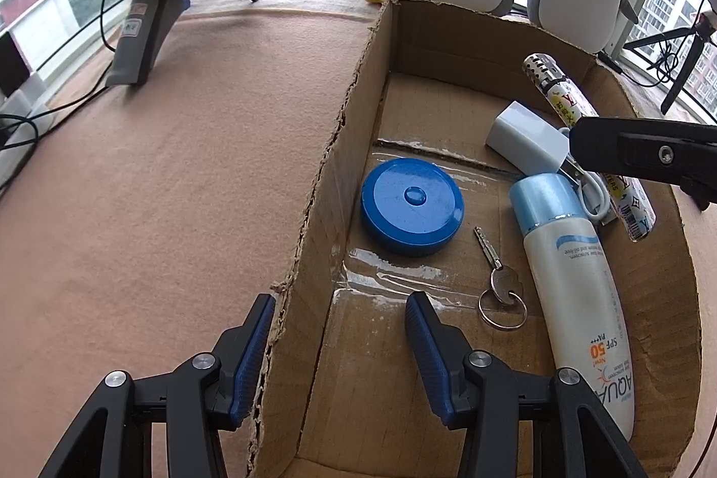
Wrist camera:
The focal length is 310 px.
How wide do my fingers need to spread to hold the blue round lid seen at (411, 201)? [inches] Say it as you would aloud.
Two inches
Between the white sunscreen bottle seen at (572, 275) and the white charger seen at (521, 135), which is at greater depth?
The white charger
